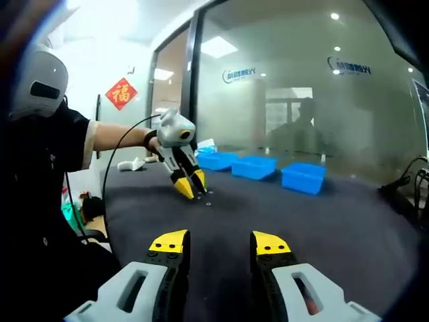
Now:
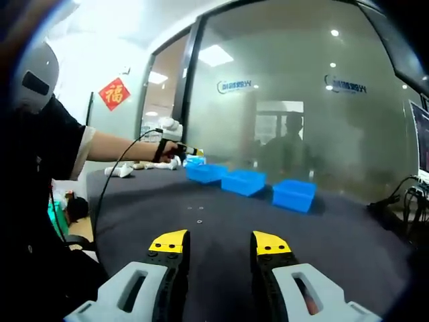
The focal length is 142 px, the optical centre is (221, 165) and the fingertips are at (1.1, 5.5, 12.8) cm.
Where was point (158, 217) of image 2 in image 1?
[168, 206]
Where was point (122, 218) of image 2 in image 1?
[133, 210]
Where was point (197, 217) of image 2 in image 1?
[206, 201]
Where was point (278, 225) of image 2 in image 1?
[287, 210]
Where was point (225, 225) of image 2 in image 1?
[233, 208]
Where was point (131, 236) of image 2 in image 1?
[142, 227]
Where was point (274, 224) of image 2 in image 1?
[283, 209]
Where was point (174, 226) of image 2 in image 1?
[182, 215]
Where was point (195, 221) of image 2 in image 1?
[204, 204]
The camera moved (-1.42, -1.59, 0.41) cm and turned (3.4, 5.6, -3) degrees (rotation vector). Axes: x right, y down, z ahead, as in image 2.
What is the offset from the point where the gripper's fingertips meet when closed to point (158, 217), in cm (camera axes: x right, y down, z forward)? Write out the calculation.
In image 1: (168, 206)
Lens distortion: too large to triangulate
Depth ≈ 26.0 cm
Right of the camera ≈ -13.0 cm
Down from the camera ≈ 10.7 cm
From the fingertips = (right, down, depth) − fingertips = (-13.0, 10.7, 26.0) − (1.1, 5.5, 12.8) = (-14.1, 5.2, 13.2) cm
If I closed now, would that point be between the fingertips? no
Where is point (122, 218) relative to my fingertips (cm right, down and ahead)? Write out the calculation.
In image 1: (133, 210)
Lens distortion: too large to triangulate
Depth ≈ 22.1 cm
Right of the camera ≈ -20.0 cm
Down from the camera ≈ 10.7 cm
From the fingertips = (right, down, depth) − fingertips = (-20.0, 10.7, 22.1) − (1.1, 5.5, 12.8) = (-21.1, 5.2, 9.3) cm
If I closed now, would that point be between the fingertips? no
